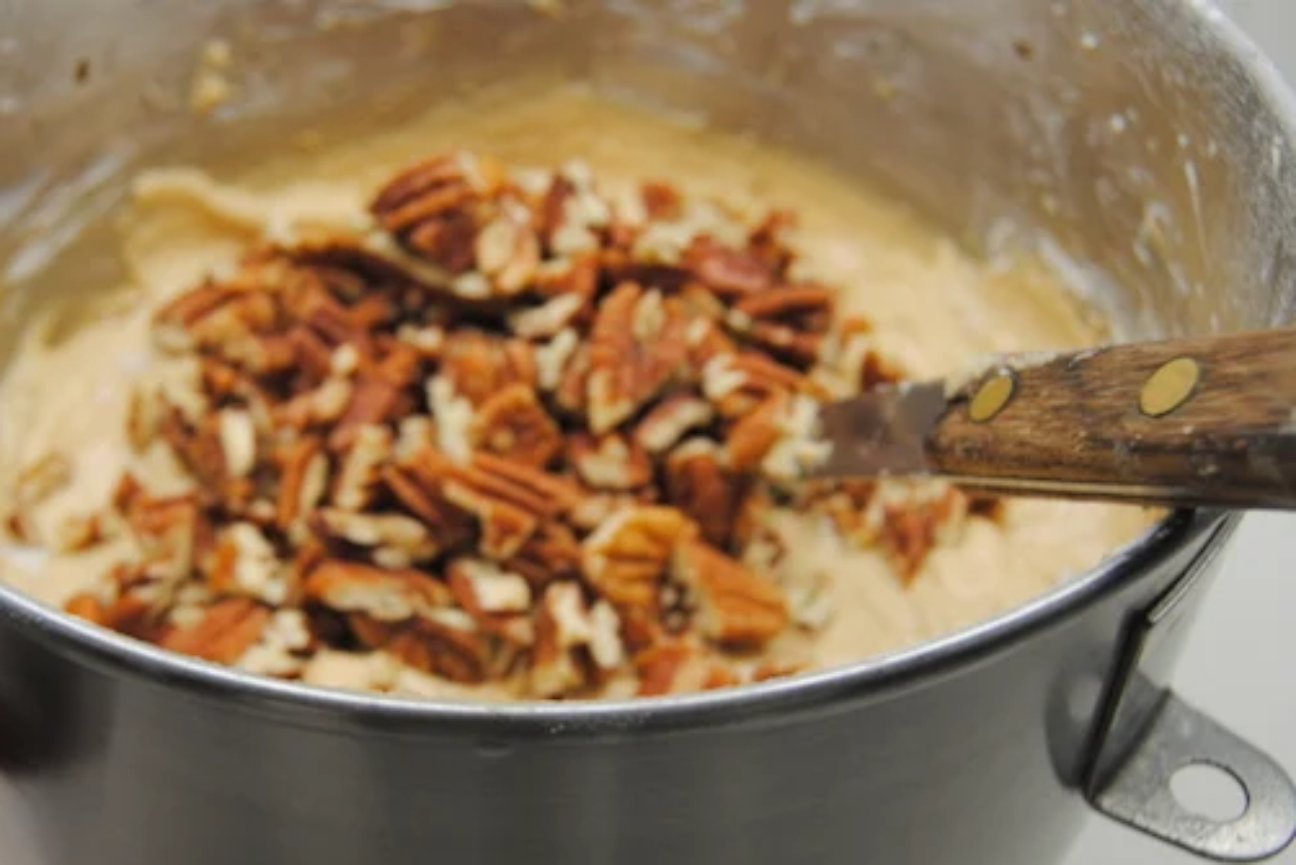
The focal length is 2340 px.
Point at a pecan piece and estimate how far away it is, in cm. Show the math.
Pixel: (375, 590)
Endpoints: (305, 582), (450, 600)
Size in pixels = √((450 − 305)² + (600 − 582)²) = 146 px
Real size ≈ 2.3 cm
Distance from the camera = focal length × real size ÷ size in pixels = 2340 × 2.3 ÷ 146 = 36.9 cm
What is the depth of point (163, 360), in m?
0.42
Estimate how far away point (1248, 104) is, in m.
0.33
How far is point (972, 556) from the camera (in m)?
0.38
